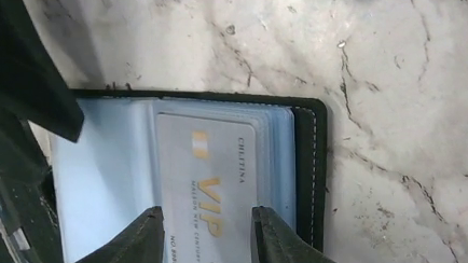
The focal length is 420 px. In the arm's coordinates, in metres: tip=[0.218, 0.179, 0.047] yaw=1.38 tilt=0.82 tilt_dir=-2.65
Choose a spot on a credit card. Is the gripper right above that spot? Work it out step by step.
Credit card: pixel (208, 179)
Where the gripper would land: (241, 198)
Error right in the image ~ -0.016 m
Error up in the image ~ 0.005 m
Image right, in the arm's axes = (cos(yaw), sin(yaw)) = (cos(1.38), sin(1.38)) = (0.190, 0.982)
Image up, in the arm's axes = (-sin(yaw), cos(yaw)) = (-0.982, 0.190)
Move = error right * image right + error up * image up = -0.016 * (0.190, 0.982) + 0.005 * (-0.982, 0.190) = (-0.008, -0.015) m
Target = tip + move = (0.218, 0.179) + (-0.008, -0.015) = (0.210, 0.164) m
Distance to move = sqrt((-0.008)**2 + (-0.015)**2) = 0.017 m
Lined up (within 0.02 m)? 0.017 < 0.02, so yes
